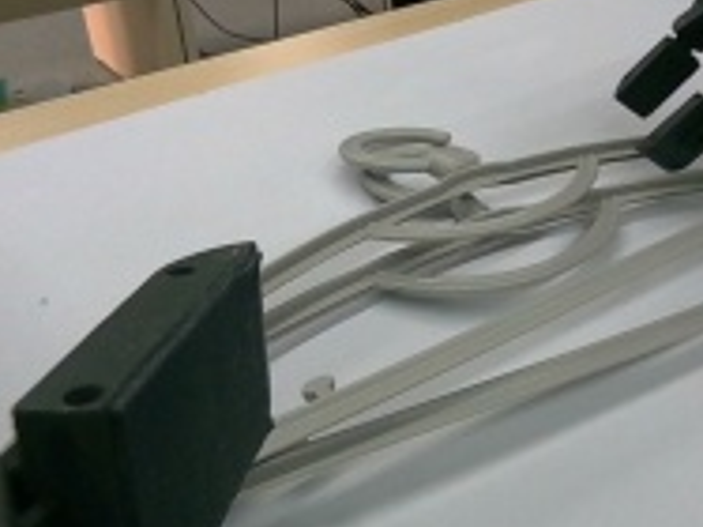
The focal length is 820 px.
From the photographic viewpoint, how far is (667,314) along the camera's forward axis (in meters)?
0.309

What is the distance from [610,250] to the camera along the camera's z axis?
0.345 metres

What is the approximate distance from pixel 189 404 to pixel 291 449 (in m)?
0.166

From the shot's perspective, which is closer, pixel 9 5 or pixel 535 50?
pixel 535 50

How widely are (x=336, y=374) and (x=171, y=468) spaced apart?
0.221 m

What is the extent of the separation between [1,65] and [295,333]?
2.178m

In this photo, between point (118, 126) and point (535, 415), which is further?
point (118, 126)

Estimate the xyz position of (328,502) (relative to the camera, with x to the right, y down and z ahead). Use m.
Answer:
(-0.006, 0.072, 0.255)

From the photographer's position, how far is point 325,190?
0.403m

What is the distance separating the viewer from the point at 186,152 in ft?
1.451

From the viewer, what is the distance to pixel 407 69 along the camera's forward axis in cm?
51.6

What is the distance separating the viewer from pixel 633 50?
520mm

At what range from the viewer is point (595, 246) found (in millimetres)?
334

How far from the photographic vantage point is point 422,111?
1.526ft

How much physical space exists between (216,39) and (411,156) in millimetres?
1829

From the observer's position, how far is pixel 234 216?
389 mm

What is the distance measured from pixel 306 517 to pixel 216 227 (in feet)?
0.549

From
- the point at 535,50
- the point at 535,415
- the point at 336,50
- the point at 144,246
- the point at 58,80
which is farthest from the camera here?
the point at 58,80

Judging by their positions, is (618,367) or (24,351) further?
(24,351)

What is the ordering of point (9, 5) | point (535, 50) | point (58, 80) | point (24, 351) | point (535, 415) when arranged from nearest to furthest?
1. point (535, 415)
2. point (24, 351)
3. point (535, 50)
4. point (9, 5)
5. point (58, 80)

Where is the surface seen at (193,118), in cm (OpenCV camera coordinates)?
(-8.6, -8.2, 47.5)

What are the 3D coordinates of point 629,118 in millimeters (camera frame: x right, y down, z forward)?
(158, -82, 443)
